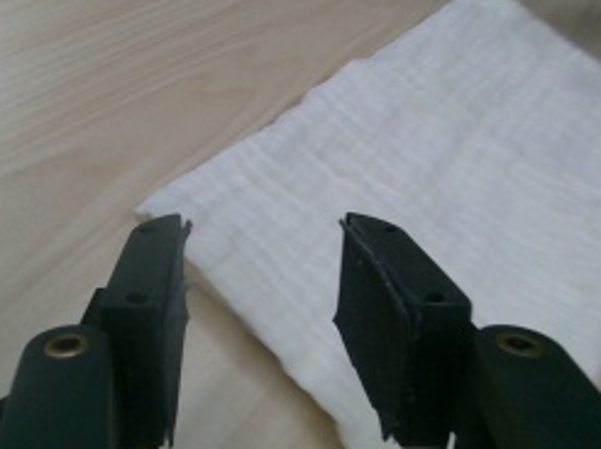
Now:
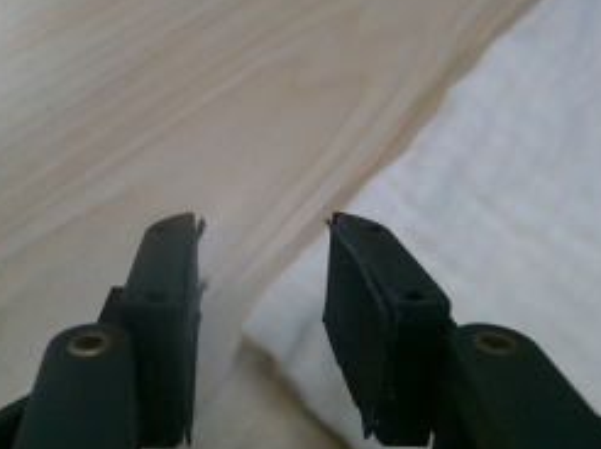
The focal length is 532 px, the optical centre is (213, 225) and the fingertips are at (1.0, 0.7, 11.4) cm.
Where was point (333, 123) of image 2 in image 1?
[225, 117]
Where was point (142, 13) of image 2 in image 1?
[92, 39]
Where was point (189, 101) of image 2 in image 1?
[121, 98]
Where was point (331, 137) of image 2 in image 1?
[222, 126]
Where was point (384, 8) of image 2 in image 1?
[273, 43]
